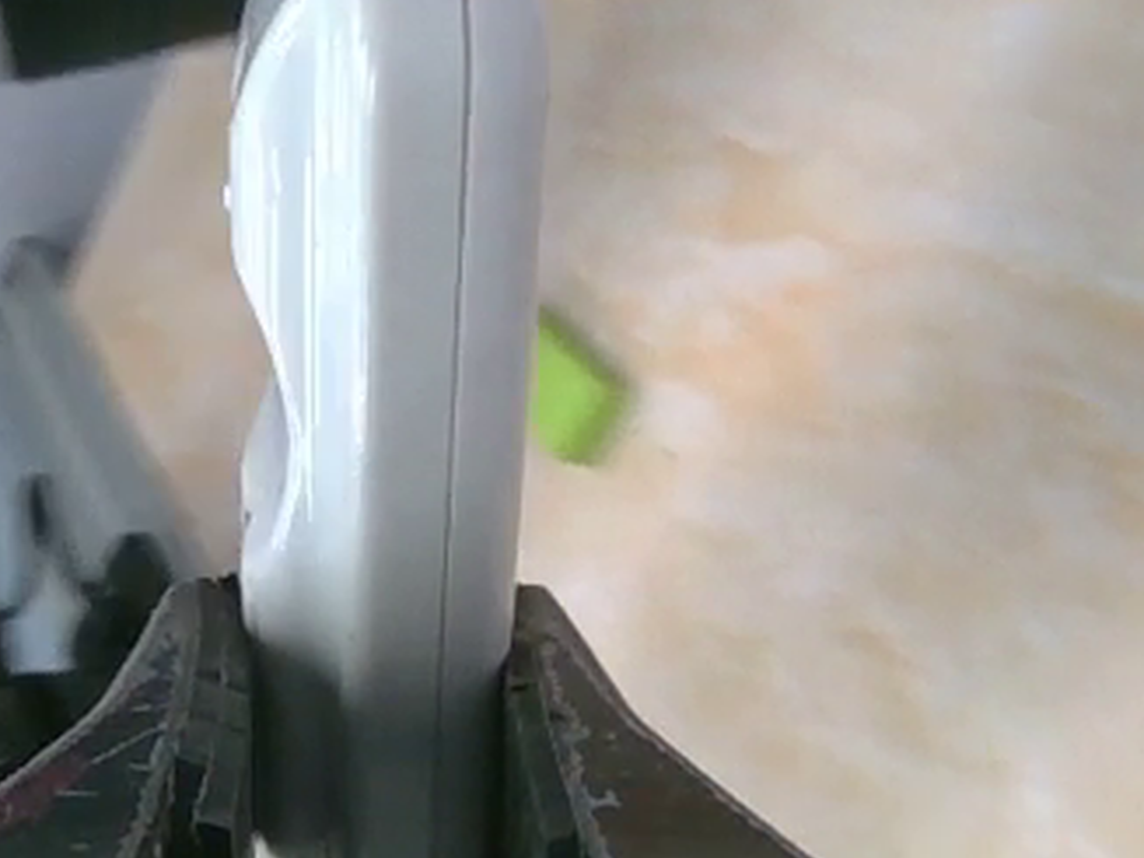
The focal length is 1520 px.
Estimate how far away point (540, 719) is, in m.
0.105
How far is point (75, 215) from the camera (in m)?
0.765
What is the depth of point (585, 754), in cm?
9.9
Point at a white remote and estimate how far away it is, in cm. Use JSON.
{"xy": [390, 89], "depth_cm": 9.6}
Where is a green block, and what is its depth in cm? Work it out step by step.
Position in the image: (575, 386)
Edge pixels: (577, 460), (584, 341)
Size in pixels = √((584 − 577)² + (460 − 341)²) = 119 px
True size ≈ 3.4 cm
Distance = focal length × true size ÷ size in pixels = 1520 × 3.4 ÷ 119 = 43.4 cm
